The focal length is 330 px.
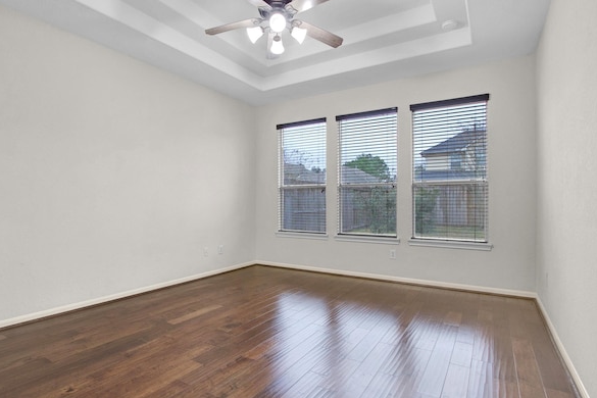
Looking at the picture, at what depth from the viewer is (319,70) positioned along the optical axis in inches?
175

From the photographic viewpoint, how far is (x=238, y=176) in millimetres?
5361

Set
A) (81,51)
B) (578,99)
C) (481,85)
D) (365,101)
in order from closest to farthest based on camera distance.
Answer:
(578,99), (81,51), (481,85), (365,101)

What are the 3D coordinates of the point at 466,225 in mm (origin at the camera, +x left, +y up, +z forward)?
(-2094, -325, 4044)

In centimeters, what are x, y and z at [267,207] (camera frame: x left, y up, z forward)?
(53, -15, 561)

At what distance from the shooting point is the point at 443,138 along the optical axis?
4197 millimetres

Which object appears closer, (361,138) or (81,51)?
(81,51)

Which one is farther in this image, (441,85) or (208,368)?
(441,85)

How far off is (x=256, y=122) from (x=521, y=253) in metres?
4.35

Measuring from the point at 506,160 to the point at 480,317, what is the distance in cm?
187

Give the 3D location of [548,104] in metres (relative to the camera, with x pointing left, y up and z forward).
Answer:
(-2.20, 0.83, 2.88)

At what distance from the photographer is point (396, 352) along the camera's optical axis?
234 centimetres

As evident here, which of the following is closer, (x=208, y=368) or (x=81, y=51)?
(x=208, y=368)

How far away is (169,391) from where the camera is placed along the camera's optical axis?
1.85 m

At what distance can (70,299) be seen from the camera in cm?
325

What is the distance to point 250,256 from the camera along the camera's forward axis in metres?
5.62

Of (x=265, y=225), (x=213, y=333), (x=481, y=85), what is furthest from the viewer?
(x=265, y=225)

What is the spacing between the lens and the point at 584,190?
1.83 m

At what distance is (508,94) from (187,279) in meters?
4.65

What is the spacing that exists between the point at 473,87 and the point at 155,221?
14.0 feet

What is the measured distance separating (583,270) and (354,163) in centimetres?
327

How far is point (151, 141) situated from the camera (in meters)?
4.02

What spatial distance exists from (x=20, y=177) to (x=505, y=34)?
15.7 feet
